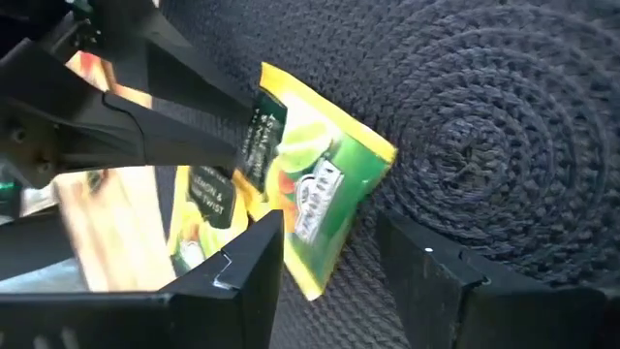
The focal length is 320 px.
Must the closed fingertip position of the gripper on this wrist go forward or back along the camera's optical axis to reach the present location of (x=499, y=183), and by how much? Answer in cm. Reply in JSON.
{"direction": "back", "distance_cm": 2.2}

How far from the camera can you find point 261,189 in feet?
0.479

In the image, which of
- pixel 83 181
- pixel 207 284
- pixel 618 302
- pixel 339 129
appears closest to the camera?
pixel 618 302

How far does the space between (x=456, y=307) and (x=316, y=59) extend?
0.097 meters

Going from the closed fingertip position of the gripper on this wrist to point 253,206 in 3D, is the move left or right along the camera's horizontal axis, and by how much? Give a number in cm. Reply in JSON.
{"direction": "left", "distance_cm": 3.6}

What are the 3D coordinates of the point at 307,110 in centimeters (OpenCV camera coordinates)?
(0.0, -2.5, 12.5)

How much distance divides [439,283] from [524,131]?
0.154ft

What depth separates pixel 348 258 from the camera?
0.123 meters

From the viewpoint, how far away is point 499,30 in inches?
3.30

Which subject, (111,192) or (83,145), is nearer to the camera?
(83,145)

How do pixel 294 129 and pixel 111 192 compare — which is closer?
pixel 294 129

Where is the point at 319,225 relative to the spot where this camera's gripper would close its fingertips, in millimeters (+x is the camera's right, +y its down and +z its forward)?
(-6, 1, 14)

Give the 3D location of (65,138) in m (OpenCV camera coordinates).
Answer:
(-0.090, -0.013, 0.117)

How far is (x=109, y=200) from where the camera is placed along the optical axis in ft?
0.939

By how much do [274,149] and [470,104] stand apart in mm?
78

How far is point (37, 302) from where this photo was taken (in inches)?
1.32

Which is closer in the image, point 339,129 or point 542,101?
point 542,101

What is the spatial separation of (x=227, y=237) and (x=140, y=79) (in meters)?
0.090

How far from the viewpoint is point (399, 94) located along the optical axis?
10.3cm

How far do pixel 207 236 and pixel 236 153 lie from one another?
2.10 inches

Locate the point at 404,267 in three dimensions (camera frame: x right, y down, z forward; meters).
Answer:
(0.027, 0.025, 0.087)

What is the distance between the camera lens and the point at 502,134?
8.6cm

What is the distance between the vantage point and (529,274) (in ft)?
0.277

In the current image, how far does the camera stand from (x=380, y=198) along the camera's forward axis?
0.365ft

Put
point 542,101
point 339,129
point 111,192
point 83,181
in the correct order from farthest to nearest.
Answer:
point 83,181 > point 111,192 > point 339,129 > point 542,101

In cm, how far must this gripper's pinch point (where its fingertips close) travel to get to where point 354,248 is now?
1.7
